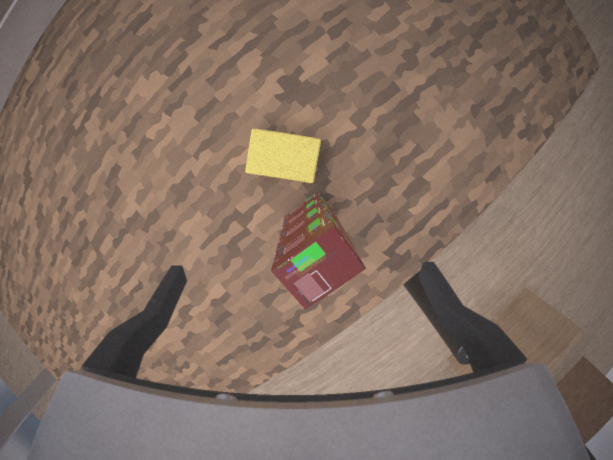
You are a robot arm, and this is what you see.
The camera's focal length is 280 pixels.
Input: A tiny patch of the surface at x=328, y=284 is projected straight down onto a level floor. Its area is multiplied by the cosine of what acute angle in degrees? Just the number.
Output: 0
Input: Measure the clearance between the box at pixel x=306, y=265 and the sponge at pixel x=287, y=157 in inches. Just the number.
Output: 0.7
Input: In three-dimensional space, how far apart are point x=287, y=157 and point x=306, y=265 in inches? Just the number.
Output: 8.2
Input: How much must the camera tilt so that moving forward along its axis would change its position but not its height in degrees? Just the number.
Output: 75
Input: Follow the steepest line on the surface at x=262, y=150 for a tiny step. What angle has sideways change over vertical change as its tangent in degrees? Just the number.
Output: 90
